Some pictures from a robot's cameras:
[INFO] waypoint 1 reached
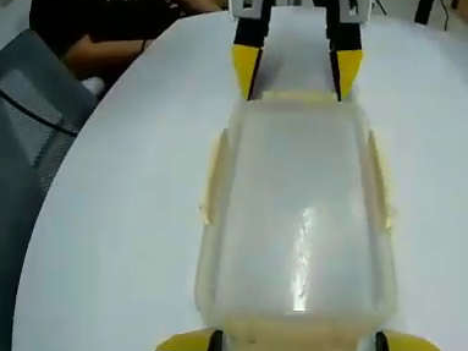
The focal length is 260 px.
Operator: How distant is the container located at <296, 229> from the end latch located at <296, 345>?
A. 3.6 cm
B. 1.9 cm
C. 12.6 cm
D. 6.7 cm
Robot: D
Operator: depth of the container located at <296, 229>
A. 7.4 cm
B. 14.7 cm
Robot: B
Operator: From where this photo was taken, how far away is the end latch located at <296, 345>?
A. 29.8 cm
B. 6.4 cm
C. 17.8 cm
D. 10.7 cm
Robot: D
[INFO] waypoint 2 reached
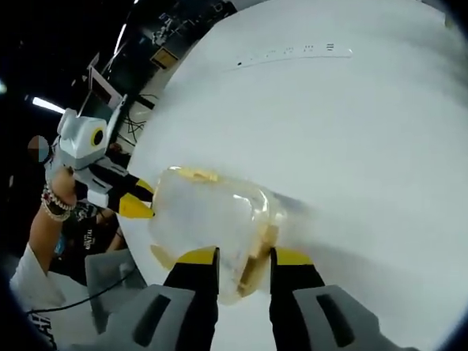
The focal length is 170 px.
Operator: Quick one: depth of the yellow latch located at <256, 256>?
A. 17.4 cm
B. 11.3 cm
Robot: B
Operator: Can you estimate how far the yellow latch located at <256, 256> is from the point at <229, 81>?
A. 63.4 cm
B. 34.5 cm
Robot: B
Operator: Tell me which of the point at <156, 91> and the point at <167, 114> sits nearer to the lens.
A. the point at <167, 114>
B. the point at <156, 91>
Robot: A
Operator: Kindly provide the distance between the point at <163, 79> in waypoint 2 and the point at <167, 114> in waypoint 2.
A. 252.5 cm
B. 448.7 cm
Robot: B
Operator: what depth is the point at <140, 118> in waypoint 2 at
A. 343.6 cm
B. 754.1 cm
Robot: A
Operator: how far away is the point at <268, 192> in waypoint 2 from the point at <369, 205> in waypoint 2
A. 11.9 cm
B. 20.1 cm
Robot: A
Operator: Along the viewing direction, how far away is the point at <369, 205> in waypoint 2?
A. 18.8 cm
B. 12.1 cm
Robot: B
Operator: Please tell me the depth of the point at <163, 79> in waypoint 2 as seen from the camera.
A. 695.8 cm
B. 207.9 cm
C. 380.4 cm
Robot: C
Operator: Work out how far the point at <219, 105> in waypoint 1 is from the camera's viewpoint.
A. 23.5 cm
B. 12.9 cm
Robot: A
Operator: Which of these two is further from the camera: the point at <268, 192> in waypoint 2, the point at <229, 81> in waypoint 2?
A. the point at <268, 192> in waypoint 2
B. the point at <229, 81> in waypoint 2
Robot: B
